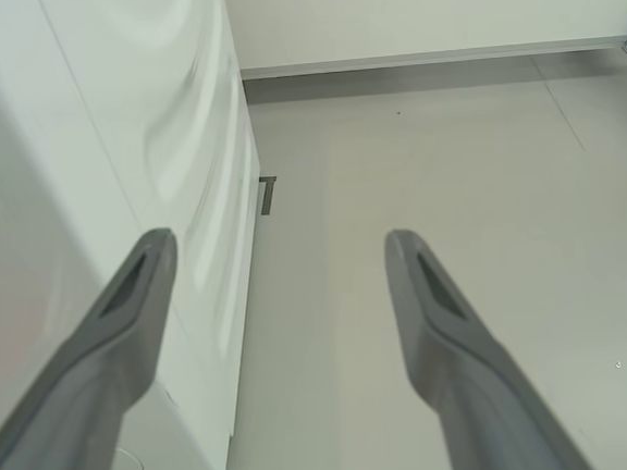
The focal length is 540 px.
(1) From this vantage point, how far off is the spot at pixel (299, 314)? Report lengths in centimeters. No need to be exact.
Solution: 64
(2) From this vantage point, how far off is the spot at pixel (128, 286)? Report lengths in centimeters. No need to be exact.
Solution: 9
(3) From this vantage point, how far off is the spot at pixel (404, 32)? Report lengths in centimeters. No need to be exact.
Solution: 86
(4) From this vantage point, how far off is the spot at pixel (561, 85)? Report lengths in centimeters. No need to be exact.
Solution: 95
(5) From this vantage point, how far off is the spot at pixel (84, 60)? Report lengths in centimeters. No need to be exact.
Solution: 26
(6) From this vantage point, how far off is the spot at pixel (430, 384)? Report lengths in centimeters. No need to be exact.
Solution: 9
